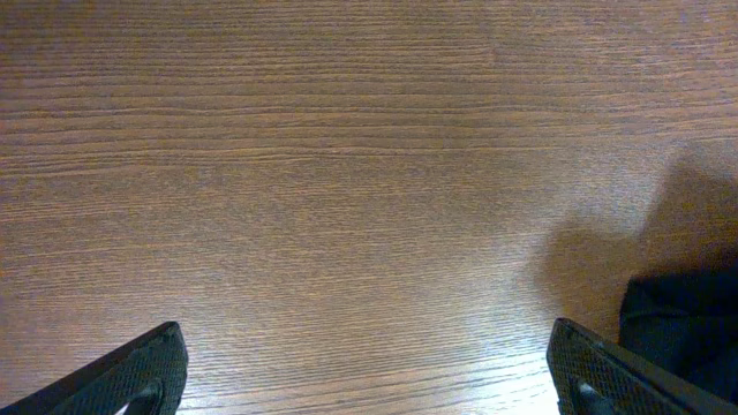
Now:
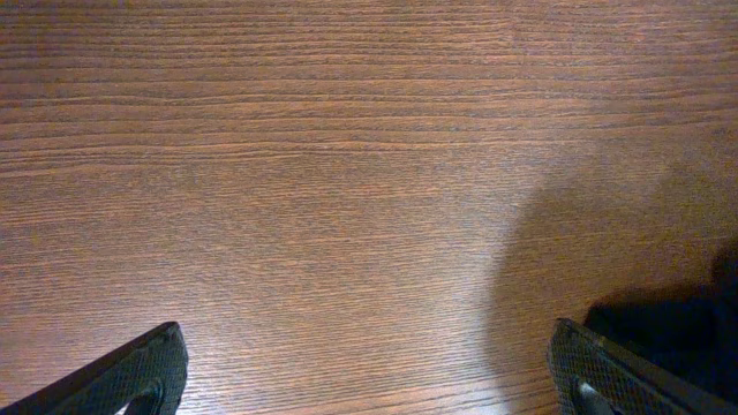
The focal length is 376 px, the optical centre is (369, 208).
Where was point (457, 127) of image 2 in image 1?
[447, 135]
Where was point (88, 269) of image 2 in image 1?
[127, 255]
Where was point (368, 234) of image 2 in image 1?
[370, 228]
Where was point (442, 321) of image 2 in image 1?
[435, 306]
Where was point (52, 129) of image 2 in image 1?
[104, 135]
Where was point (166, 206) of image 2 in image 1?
[197, 202]
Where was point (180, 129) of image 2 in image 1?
[211, 136]
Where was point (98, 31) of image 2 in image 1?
[147, 55]
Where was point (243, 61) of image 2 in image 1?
[266, 79]
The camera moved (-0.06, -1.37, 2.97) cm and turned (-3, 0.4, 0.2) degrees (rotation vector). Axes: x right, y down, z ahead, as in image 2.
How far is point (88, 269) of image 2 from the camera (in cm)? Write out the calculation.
In image 1: (127, 255)
Lens distortion: small
Corrected for the turn = (127, 255) rotated by (3, -0.4, -0.2) degrees = (125, 236)
Parallax in x = 125 - 88 = 37 px
Pixels from centre = 125 - 369 = -244 px
Depth = (focal length · move right - pixels from centre · move ahead) / parallax = (376 · (-0.06) - (-244) · 2.97) / 37 = (-22.56 - (-724.68)) / 37 = 702.12 / 37 = 19.0 cm
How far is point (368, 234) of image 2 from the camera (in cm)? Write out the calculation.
In image 1: (370, 228)
Lens distortion: small
Corrected for the turn = (370, 228) rotated by (3, -0.4, -0.2) degrees = (367, 208)
Parallax in y = 208 - 234 = -26 px
Pixels from centre = 208 - 208 = 0 px
Depth = (focal length · move down - pixels from centre · move ahead) / parallax = (376 · (-1.37) - 0 · 2.97) / (-26) = (-515.12 - 0) / (-26) = -515.12 / (-26) = 19.8 cm
